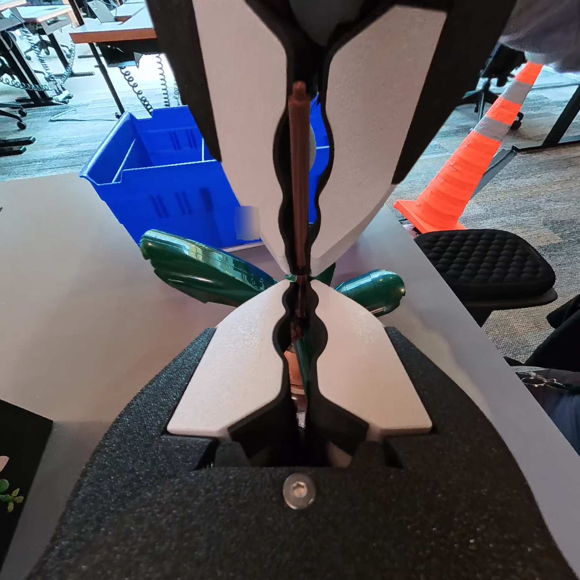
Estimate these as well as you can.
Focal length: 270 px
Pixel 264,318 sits 0.100m from the camera.
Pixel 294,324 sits 0.136m from the camera.
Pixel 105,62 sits 1.358m from the camera.
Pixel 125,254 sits 0.356m from the camera.
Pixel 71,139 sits 2.518m from the camera.
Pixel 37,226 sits 0.409m from the camera.
